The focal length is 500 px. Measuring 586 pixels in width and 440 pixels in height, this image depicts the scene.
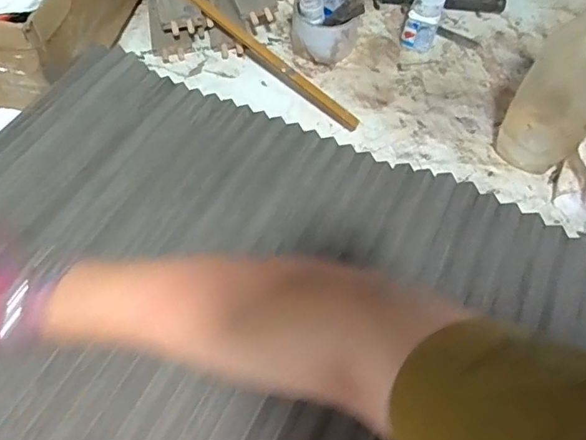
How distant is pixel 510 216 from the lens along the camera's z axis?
18.02 inches

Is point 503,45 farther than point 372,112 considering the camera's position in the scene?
Yes

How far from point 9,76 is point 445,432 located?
52.9 cm

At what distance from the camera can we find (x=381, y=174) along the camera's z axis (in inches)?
18.66

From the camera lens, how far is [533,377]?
0.207 meters

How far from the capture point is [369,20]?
70.9cm

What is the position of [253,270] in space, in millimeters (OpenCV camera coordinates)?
(-24, 30, 303)

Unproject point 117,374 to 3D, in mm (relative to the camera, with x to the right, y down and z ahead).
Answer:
(-125, 109, 356)

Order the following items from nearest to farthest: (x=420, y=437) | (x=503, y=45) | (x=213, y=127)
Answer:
(x=420, y=437) → (x=213, y=127) → (x=503, y=45)

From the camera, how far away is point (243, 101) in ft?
1.976

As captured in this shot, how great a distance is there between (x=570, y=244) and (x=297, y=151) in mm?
257

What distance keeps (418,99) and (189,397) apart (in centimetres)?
44.6

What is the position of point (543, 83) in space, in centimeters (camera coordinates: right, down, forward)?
(26.3, -14.4, 52.8)

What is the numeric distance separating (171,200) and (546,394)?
333mm

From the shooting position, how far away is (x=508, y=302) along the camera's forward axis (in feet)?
1.348

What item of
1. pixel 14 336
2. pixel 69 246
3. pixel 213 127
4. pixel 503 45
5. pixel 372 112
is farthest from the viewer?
pixel 503 45

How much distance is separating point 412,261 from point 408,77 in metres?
0.303

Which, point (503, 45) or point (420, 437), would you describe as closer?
point (420, 437)

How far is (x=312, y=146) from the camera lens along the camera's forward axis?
19.23 inches

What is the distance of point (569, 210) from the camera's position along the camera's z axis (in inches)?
21.27

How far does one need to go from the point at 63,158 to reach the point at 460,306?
37.6 centimetres

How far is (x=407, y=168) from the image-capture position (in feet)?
1.572

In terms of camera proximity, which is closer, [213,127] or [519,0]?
[213,127]
